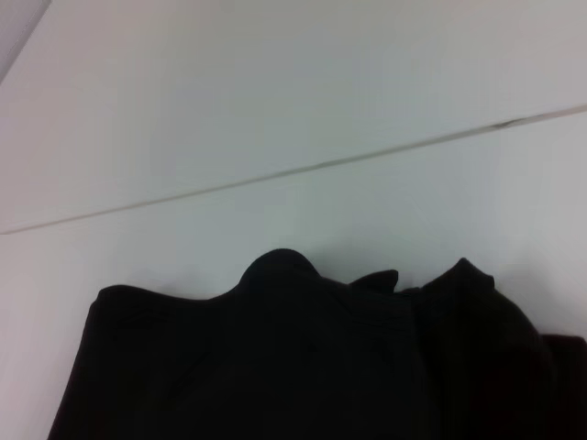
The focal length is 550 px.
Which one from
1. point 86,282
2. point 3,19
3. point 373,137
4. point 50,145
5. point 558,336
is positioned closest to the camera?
point 558,336

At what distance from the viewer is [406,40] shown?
15.05 inches

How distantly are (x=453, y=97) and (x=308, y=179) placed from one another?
101 millimetres

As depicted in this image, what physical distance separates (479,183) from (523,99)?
0.06 meters

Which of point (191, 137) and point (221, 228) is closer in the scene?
point (221, 228)

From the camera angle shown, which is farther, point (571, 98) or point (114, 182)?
point (114, 182)

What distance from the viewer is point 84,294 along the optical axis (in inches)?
16.45

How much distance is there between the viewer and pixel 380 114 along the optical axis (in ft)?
1.17

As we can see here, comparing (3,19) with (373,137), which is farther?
(3,19)

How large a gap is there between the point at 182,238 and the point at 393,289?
0.17m

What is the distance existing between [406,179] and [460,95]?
0.202ft

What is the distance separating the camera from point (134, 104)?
21.53 inches

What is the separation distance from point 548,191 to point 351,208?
0.347 ft

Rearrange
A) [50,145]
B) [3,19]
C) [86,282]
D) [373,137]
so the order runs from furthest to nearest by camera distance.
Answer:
[3,19] → [50,145] → [86,282] → [373,137]

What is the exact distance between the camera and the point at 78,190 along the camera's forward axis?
1.678 feet

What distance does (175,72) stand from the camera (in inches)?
21.16

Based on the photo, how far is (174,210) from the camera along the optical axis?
41.7 centimetres

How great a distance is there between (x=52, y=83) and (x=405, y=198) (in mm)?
552

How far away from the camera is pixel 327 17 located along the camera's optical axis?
0.45 metres

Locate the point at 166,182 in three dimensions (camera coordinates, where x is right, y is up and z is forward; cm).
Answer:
(-10.5, 3.1, 44.3)

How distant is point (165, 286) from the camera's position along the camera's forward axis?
374 millimetres

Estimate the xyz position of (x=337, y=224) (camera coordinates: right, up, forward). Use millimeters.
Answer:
(22, -1, 325)

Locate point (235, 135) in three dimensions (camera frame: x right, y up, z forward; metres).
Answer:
(-0.049, 0.067, 0.429)
